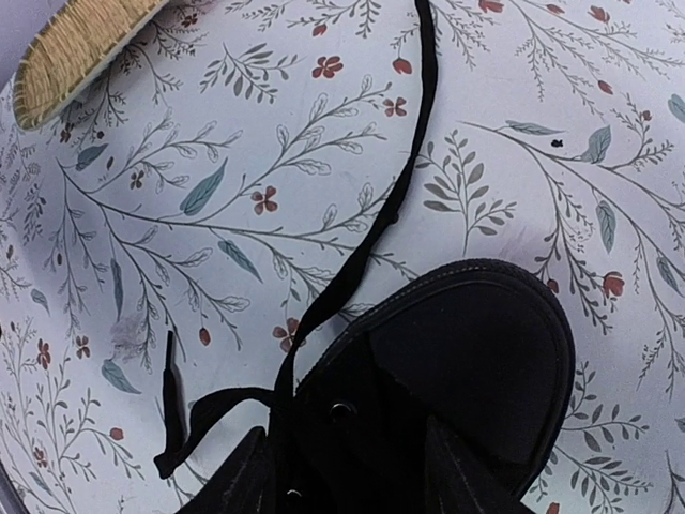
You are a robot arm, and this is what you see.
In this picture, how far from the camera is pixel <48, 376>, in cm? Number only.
17.3
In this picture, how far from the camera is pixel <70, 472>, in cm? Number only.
15.7
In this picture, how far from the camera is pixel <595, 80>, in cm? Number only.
14.6
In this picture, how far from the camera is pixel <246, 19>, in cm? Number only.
19.6
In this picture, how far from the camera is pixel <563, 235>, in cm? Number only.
13.6
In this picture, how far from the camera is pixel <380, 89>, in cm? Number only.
16.6
